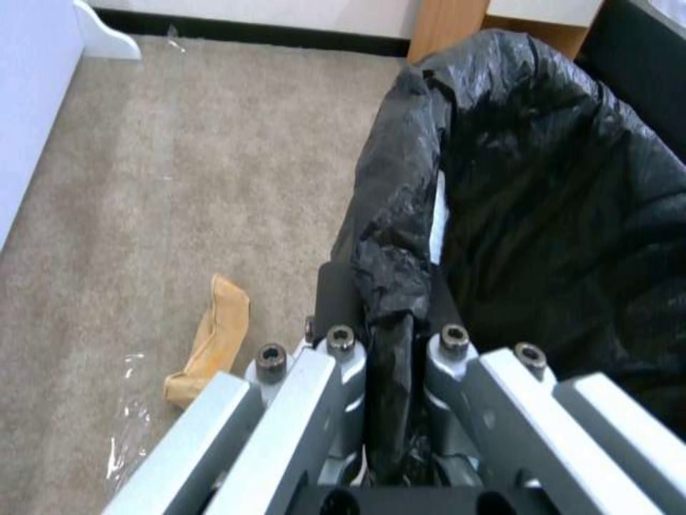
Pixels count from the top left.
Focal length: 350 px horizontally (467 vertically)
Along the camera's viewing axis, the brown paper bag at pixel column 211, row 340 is 0.56 m out.
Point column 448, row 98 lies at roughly 0.15 m from the camera.
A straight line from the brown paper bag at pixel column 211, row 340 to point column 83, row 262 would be 0.29 m long.
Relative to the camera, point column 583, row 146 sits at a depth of 0.19 m.
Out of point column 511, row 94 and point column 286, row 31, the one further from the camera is point column 286, row 31.
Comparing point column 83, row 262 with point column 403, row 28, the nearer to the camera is point column 83, row 262.
